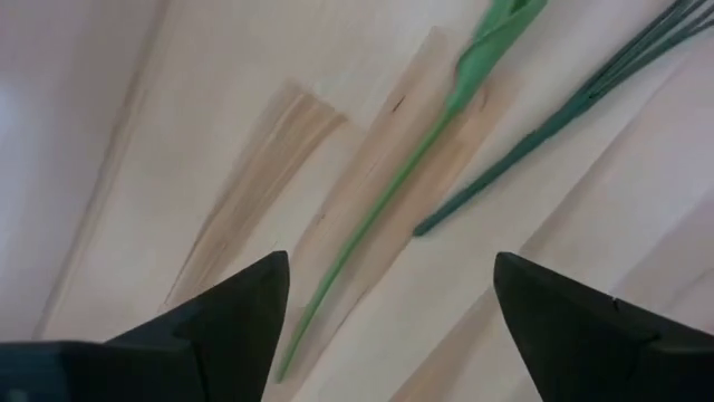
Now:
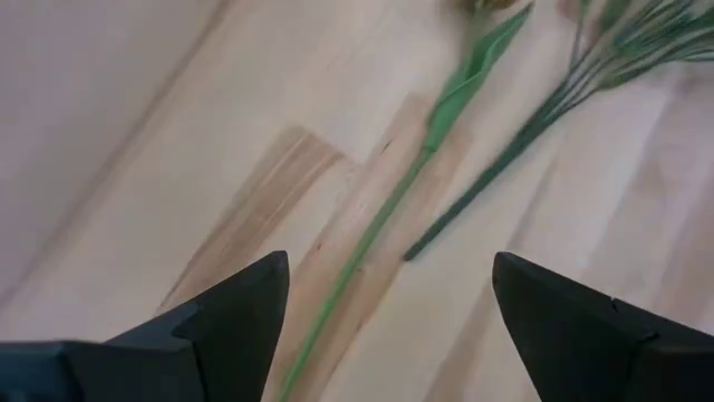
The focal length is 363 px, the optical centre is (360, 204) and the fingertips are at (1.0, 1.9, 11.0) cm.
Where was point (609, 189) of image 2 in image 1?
out of view
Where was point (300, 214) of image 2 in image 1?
[301, 184]
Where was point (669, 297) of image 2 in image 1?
out of view
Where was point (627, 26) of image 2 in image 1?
out of view
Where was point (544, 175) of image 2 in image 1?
[621, 135]
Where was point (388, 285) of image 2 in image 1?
[394, 259]
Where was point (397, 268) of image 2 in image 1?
[406, 243]
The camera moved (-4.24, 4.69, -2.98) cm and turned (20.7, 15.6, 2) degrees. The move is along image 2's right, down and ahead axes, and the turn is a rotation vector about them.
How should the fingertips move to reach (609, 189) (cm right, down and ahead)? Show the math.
In image 1: out of view, so can't triangulate
Depth ≈ 21.9 cm
Right of the camera ≈ 15.3 cm
Down from the camera ≈ -0.9 cm
From the fingertips = (right, down, depth) - fingertips = (15.3, -0.9, 21.9) - (1.0, 1.9, 11.0) = (14.3, -2.8, 10.9) cm
Is that point where the fingertips would close? no
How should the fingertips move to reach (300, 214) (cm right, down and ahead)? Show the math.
In image 1: (301, 184)
Lens distortion: small
With the camera's turn undone = (301, 184) rotated by (-20.7, -15.6, -2) degrees = (187, 328)
Parallax in y = 328 - 214 = 114 px
Pixels from centre = 328 - 204 = 124 px
Depth = (focal length * move down - pixels from centre * move ahead) / parallax = (363 * 4.69 - 124 * (-2.98)) / 114 = (1702.47 - (-369.52)) / 114 = 2071.99 / 114 = 18.2 cm
Right of the camera = (x - centre x) * depth / focal length = (300 - 360) * 18.2 / 363 = -3.0 cm
Down from the camera = (y - centre y) * depth / focal length = (214 - 204) * 18.2 / 363 = 0.5 cm
From the fingertips = (right, down, depth) - fingertips = (-3.0, 0.5, 18.2) - (1.0, 1.9, 11.0) = (-4.0, -1.4, 7.2) cm
Is that point where the fingertips would close? no
